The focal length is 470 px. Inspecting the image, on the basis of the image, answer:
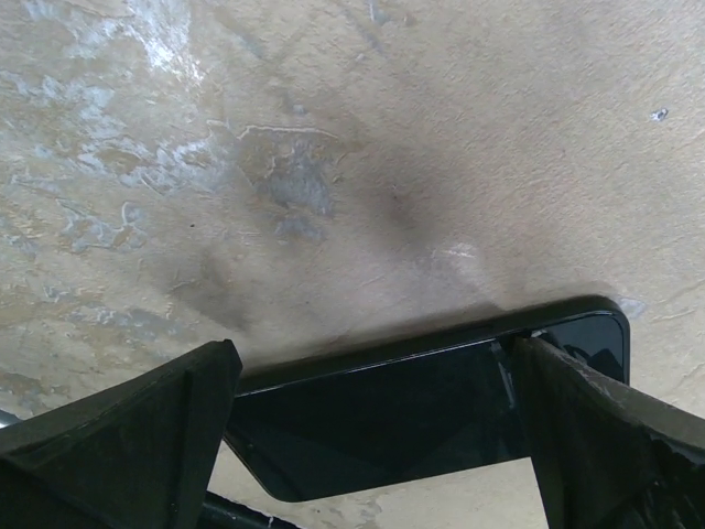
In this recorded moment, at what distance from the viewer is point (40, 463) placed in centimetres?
7.1

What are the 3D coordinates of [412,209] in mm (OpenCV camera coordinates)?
(17, -15, 133)

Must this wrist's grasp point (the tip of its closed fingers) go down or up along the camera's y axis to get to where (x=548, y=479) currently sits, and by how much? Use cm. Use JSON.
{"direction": "down", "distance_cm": 2.9}

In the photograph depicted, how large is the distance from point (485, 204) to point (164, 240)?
3.68 inches

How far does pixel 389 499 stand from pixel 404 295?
0.385 ft

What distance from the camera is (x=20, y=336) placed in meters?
0.17

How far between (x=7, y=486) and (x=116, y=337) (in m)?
0.11

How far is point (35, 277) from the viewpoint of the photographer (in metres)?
0.15

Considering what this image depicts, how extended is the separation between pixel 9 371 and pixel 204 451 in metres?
0.10

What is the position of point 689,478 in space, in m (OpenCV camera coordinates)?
(0.045, 0.029, 0.059)

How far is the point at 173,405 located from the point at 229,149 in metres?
0.06

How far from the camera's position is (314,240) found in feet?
0.46

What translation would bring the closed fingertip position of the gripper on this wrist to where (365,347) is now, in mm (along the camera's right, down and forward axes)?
(-3, 2, 15)

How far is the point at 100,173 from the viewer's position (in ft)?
0.44

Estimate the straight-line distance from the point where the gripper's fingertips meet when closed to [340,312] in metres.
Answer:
0.02

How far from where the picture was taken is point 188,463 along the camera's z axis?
0.12 m

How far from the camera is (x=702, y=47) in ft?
0.34

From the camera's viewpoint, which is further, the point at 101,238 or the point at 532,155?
the point at 101,238

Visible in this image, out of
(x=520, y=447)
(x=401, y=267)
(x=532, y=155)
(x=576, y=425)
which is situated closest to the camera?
(x=576, y=425)

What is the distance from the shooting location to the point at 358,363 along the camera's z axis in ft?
0.51

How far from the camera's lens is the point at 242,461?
0.19 m

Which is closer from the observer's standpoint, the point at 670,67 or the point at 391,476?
the point at 670,67

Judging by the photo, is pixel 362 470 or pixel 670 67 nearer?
pixel 670 67

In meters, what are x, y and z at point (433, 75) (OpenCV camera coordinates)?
(0.020, -0.045, 0.113)

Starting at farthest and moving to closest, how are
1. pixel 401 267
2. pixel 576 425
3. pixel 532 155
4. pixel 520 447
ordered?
1. pixel 520 447
2. pixel 401 267
3. pixel 532 155
4. pixel 576 425

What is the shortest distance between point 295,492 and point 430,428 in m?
0.07

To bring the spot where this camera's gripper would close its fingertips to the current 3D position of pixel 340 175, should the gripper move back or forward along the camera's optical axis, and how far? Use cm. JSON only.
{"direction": "back", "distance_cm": 1.9}
